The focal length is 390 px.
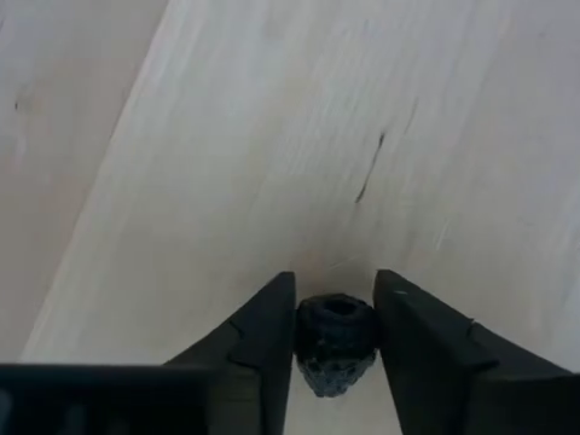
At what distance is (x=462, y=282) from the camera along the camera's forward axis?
10.8cm

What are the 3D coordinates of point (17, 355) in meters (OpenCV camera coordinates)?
(-0.076, 0.039, 0.107)

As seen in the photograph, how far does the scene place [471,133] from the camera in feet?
0.36

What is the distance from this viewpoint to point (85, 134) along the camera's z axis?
0.355 ft

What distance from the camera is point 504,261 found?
0.356 ft

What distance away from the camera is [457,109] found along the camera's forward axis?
0.11 meters

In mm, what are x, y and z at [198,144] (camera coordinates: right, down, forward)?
(-25, -20, 108)

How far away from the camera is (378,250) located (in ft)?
0.35

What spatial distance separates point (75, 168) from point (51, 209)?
0.044 feet

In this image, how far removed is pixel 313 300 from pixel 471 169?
5.7cm

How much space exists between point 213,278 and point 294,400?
0.04 metres

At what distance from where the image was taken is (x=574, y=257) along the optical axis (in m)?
0.11

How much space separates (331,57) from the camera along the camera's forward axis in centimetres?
10.9

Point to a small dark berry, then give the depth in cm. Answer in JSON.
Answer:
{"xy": [335, 338], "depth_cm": 8.7}

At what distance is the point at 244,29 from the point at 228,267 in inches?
2.61
